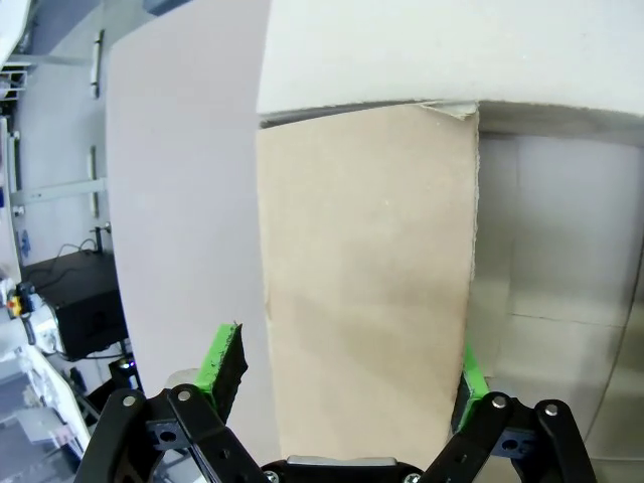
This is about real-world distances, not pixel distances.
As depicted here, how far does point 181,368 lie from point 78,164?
91.67 inches

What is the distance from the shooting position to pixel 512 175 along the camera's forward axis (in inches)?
8.24

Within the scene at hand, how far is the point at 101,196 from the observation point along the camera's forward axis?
1.999 meters

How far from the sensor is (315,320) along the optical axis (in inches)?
6.97

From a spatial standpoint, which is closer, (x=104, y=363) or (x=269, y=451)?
(x=269, y=451)

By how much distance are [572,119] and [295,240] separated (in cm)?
14.4

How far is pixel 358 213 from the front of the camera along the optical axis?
0.510ft

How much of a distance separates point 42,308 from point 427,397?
5.047 ft

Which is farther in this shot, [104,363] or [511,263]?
[104,363]

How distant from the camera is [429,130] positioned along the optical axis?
0.133 metres

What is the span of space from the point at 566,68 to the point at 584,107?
0.016 meters

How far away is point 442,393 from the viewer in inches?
5.35

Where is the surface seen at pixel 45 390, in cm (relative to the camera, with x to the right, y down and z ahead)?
(-141.1, 73.5, 137.7)

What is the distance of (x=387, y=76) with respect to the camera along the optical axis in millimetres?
138

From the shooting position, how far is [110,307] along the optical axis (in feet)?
4.396

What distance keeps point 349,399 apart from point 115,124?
47.6 centimetres

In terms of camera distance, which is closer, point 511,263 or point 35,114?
point 511,263

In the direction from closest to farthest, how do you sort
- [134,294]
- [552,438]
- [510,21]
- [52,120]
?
[552,438] → [510,21] → [134,294] → [52,120]

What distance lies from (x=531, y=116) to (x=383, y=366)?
5.15 inches

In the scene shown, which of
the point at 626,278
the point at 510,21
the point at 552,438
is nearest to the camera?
the point at 552,438

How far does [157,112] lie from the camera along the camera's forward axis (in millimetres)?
380

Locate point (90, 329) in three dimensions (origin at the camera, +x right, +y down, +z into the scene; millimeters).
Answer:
(-944, 336, 1252)

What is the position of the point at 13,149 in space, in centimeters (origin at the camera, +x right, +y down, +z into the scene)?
(-340.9, -107.6, 288.7)
